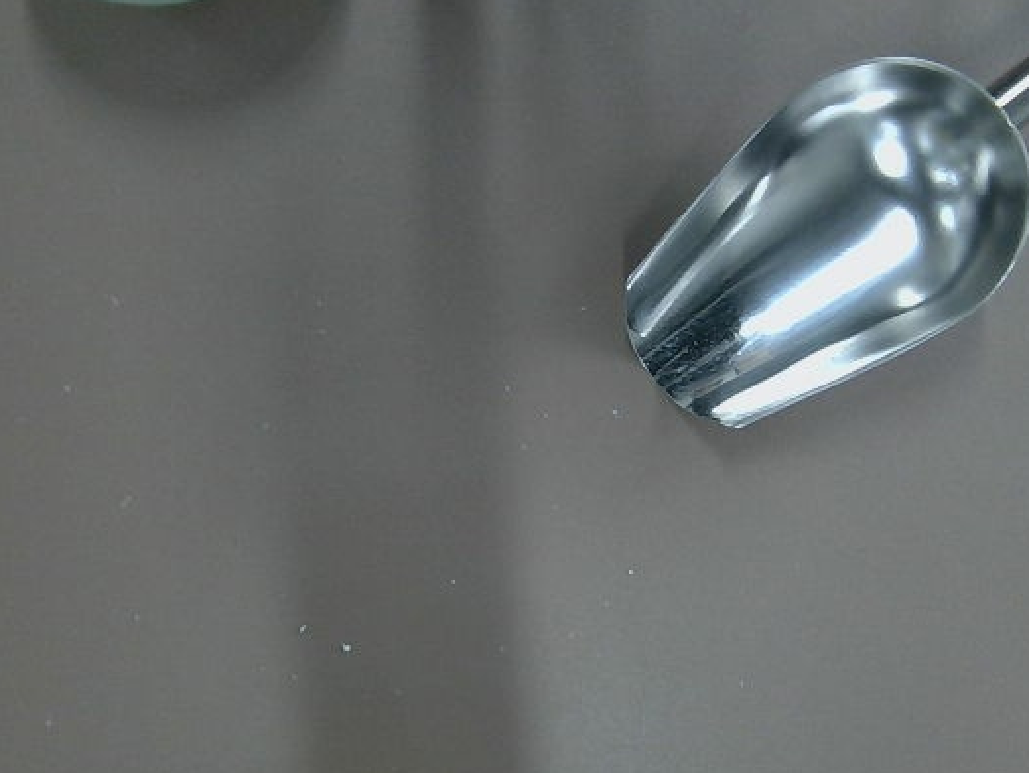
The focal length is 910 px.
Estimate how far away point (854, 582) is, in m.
0.35
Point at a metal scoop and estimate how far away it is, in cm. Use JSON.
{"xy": [836, 239], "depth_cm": 32.9}
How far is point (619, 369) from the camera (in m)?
0.36
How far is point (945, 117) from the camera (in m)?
0.31
